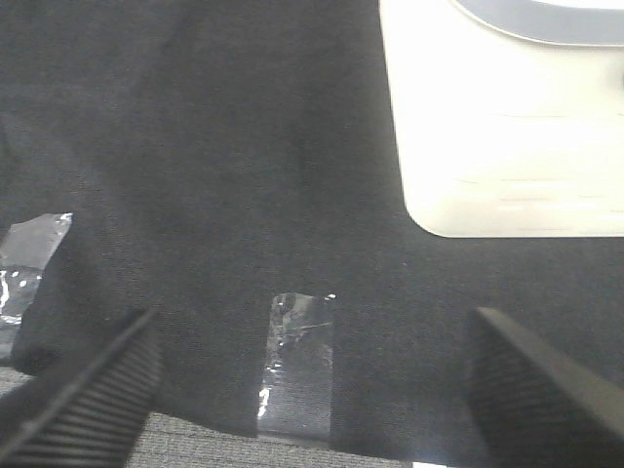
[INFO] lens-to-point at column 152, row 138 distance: 41 cm.
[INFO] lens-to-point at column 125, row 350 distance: 10 cm.
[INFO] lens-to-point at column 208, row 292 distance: 34 cm.
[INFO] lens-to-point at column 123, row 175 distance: 39 cm.
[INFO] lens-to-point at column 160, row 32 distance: 48 cm.
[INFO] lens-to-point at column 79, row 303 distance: 33 cm.
